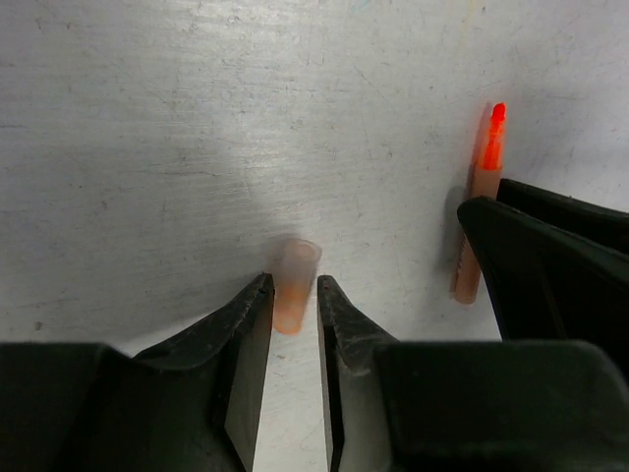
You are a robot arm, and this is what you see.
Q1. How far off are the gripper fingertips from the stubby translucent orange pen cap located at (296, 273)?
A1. about 5 mm

